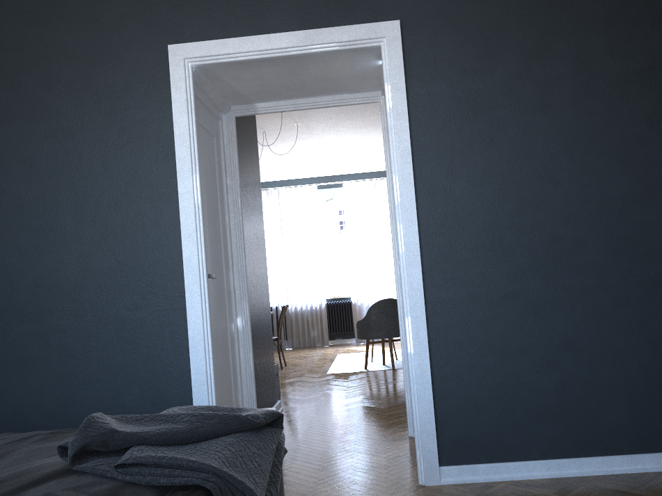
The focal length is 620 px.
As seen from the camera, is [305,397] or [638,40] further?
[305,397]

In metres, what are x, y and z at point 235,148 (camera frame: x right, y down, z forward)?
(-0.63, -0.66, 4.10)

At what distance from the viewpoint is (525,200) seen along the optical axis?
3002 millimetres

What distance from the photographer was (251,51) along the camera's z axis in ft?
10.3

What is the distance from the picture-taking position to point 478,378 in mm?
2969

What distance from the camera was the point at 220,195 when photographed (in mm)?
3898

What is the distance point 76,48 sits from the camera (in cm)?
323

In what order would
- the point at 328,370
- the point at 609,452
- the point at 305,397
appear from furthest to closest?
the point at 328,370 > the point at 305,397 > the point at 609,452

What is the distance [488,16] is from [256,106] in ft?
5.37

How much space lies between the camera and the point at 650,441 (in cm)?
289

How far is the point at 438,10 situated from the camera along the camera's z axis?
10.1ft

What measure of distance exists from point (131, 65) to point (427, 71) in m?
1.51

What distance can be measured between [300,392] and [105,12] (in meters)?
3.89

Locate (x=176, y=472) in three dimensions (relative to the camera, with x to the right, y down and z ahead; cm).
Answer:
(-35, 50, 138)

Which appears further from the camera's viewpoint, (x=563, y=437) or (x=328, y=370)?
(x=328, y=370)

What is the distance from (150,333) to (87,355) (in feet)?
1.13

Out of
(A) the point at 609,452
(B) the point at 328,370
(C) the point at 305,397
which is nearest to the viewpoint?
(A) the point at 609,452

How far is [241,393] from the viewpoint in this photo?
391 cm

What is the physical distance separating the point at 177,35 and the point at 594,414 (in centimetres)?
279

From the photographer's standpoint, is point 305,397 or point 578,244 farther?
point 305,397

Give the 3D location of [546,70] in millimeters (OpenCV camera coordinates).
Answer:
(1054, -870, 3030)

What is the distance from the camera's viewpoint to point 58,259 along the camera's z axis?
3168 millimetres

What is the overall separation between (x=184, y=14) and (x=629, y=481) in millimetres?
3113
